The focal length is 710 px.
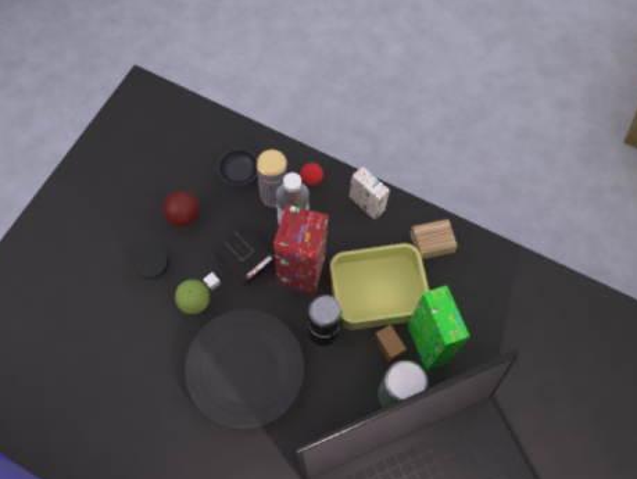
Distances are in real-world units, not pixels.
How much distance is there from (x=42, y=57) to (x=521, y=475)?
6.573 feet

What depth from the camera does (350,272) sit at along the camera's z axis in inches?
51.40

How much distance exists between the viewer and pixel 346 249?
1327mm

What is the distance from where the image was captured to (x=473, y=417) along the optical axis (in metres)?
1.202

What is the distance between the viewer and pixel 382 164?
2.226m

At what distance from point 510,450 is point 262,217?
0.594 m

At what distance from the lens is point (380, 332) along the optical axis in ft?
4.049

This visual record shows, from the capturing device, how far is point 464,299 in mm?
1295

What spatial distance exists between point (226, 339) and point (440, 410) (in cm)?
38.4

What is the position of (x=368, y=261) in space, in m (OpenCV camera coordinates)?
(0.091, 0.041, 1.315)

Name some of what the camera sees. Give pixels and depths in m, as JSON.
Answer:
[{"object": "block", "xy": [389, 343], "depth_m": 1.227}, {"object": "can", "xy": [324, 320], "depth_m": 1.134}]

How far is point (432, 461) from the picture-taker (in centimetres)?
117.1

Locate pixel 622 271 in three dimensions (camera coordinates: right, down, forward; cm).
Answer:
(87.6, 9.2, 210.7)

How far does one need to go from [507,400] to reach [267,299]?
0.448m

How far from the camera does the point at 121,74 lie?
2.338 meters
